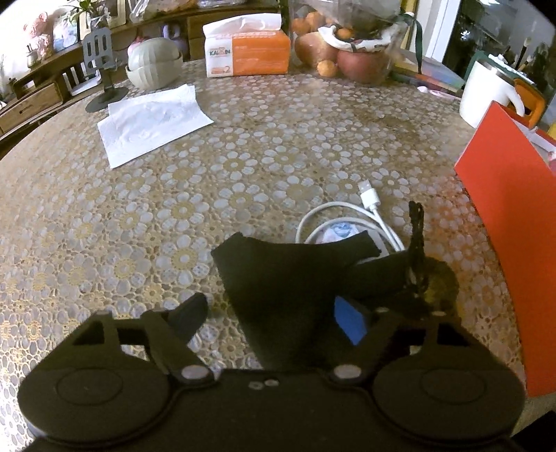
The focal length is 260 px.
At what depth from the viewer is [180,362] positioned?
6.2 centimetres

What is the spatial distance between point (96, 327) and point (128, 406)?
0.045 metres

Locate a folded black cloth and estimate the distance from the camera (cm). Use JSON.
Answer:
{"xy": [278, 284], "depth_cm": 15.9}

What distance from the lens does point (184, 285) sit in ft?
0.558

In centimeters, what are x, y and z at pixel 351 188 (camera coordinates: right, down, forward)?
(7.1, -4.4, 22.9)

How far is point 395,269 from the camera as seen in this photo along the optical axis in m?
0.163

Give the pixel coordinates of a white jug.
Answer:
[487, 90]

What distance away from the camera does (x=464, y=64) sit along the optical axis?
149.2 cm

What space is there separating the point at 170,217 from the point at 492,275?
0.302m

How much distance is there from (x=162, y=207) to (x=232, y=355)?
13.5 centimetres

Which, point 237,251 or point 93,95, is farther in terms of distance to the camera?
point 93,95

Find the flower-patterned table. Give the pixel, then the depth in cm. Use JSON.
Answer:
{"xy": [243, 156], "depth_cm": 24.5}

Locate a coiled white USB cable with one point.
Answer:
[368, 208]

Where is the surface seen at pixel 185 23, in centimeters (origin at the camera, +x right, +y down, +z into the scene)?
(-49.6, -119.0, 101.9)

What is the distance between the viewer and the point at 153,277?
171mm

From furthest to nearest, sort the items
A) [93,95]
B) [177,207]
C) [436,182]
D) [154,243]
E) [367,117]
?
1. [93,95]
2. [367,117]
3. [436,182]
4. [177,207]
5. [154,243]

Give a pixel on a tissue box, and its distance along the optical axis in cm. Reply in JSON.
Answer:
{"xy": [246, 52], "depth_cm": 32.0}

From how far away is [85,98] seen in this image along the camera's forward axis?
34.5cm

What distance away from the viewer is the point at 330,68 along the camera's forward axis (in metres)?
0.358

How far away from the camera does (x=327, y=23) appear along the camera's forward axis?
316 mm

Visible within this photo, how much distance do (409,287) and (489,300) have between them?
105 millimetres

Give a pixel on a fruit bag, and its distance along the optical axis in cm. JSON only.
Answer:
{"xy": [347, 52], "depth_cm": 32.5}

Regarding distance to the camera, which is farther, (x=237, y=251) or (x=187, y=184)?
(x=187, y=184)
